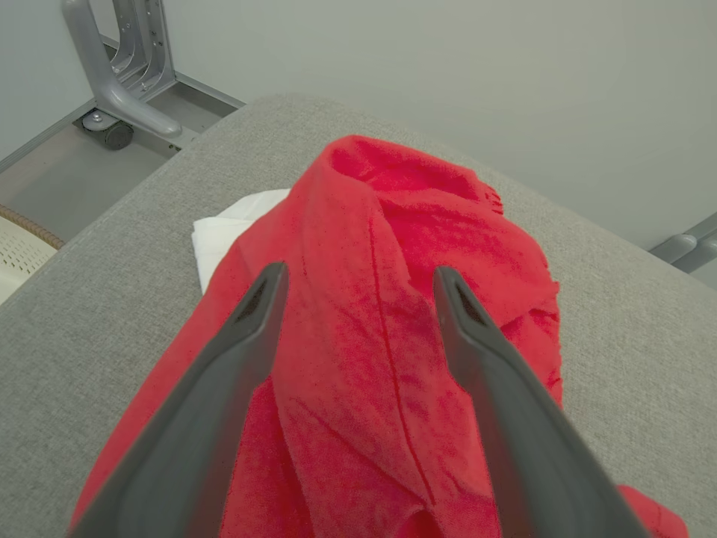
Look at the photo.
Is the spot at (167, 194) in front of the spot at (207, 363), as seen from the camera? No.
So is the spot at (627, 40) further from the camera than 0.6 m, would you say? No.
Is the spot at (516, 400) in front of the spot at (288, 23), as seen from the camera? Yes.
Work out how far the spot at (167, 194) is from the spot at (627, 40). The spot at (167, 194) and the spot at (627, 40) are 0.491 m apart.
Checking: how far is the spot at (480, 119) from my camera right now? The range from the camera to the spot at (480, 119) is 0.510 m.
